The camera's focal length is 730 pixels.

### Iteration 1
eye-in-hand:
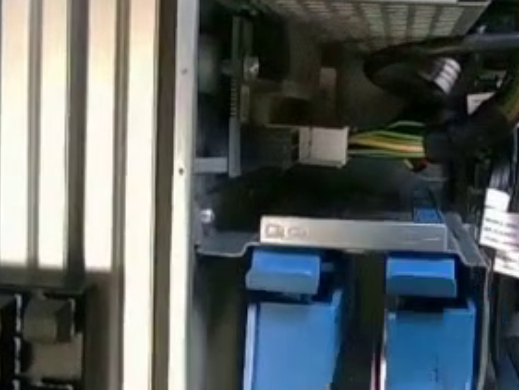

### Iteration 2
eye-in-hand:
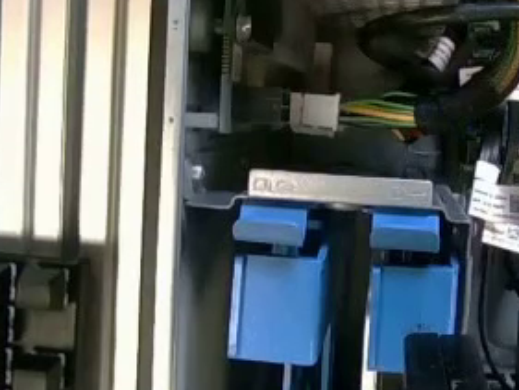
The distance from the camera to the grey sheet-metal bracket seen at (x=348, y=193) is 18 cm.
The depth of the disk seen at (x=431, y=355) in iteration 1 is 17 cm.
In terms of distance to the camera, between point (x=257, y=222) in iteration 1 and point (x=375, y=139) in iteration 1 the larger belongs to point (x=375, y=139) in iteration 1.
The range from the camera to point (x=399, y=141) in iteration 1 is 23 cm.
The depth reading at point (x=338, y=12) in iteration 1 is 18 cm.
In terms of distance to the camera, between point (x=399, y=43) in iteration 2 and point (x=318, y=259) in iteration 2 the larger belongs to point (x=399, y=43) in iteration 2.
